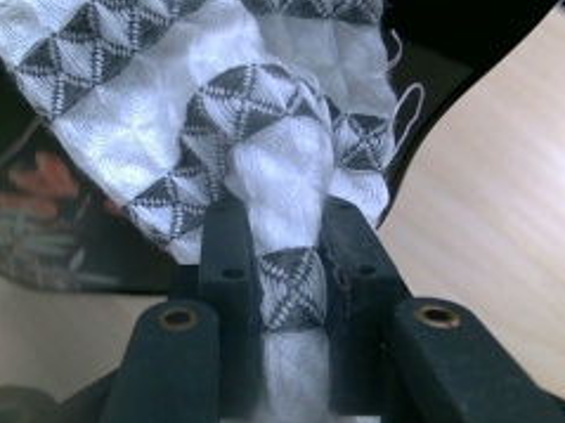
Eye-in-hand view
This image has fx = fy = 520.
Operator: Do you think the bunched white cloth at pixel (206, 55) or pixel (76, 313) is closer to the camera?
[A] the bunched white cloth at pixel (206, 55)
[B] pixel (76, 313)
Robot: A
Operator: Along the viewing direction, how far away is pixel (133, 133)?
[A] 9.6 centimetres
[B] 24.8 centimetres
[C] 39.9 centimetres
[D] 15.4 centimetres
Robot: A
Operator: Does pixel (86, 249) lie beyond 10 centimetres of the camera?
[A] Yes
[B] No
Robot: A
